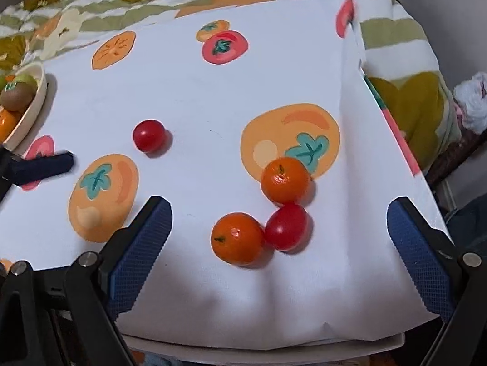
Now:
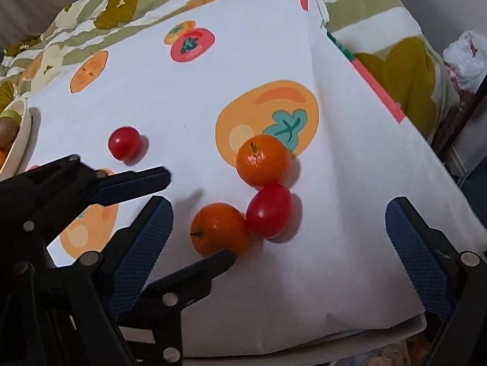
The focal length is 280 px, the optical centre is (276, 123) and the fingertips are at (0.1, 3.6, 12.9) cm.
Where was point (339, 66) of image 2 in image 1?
[367, 106]
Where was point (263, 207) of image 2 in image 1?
[282, 223]
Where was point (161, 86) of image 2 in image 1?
[191, 84]
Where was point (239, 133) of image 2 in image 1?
[264, 148]
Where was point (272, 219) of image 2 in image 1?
[288, 235]
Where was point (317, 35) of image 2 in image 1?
[353, 71]
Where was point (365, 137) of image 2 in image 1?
[378, 173]
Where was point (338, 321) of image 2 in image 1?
[332, 329]
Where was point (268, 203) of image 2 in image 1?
[286, 221]
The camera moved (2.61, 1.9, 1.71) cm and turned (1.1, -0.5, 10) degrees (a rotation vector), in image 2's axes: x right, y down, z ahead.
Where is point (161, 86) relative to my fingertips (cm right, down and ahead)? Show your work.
In image 1: (191, 84)
Lens distortion: too large to triangulate
Depth ~ 28.6 cm
Right of the camera ~ -12.6 cm
Down from the camera ~ -4.1 cm
Offset = (right, down, depth) - fingertips = (-12.6, -4.1, 28.6) - (0.1, 3.6, 12.9) = (-12.7, -7.7, 15.7) cm
Between the fingers? no
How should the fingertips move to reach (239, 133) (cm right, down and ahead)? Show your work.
In image 1: (264, 148)
Lens distortion: small
Corrected for the turn = (264, 148) rotated by (-1.1, 0.5, -10) degrees = (271, 155)
Disparity in x = 271 - 239 = 32 px
Pixels from centre = 271 - 276 = -5 px
Depth = (focal length * move right - pixels from centre * move ahead) / disparity = (280 * 2.61 - (-5) * 1.71) / 32 = (730.8 - (-8.55)) / 32 = 739.35 / 32 = 23.1 cm
Right of the camera = (x - centre x) * depth / focal length = (239 - 276) * 23.1 / 280 = -3.1 cm
Down from the camera = (y - centre y) * depth / focal length = (133 - 123) * 23.1 / 280 = 0.8 cm
Offset = (right, down, depth) - fingertips = (-3.1, 0.8, 23.1) - (0.1, 3.6, 12.9) = (-3.2, -2.8, 10.2) cm
Between the fingers? no
